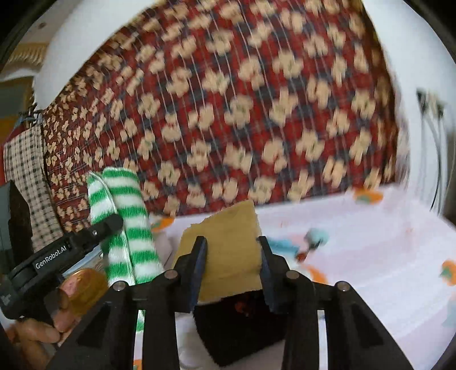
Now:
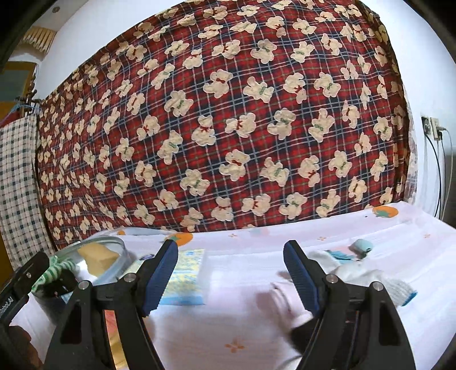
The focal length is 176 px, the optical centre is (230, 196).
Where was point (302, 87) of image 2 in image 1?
[258, 73]
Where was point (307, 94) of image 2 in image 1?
[265, 79]
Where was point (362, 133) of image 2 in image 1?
[337, 112]
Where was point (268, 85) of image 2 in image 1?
[224, 76]
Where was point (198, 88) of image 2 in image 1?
[163, 89]
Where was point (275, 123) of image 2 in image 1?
[231, 111]
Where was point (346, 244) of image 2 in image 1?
[303, 234]
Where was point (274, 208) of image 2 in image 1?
[242, 193]
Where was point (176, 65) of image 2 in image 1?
[145, 71]
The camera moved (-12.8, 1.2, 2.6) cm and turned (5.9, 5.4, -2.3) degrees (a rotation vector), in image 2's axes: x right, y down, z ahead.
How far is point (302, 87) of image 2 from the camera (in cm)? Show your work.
Match in image 1: (258, 73)
Lens distortion: too large to triangulate
Depth by eye: about 33.2 cm
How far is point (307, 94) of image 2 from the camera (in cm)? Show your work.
Match in image 1: (265, 79)
Lens distortion: too large to triangulate
Depth by eye: about 33.9 cm
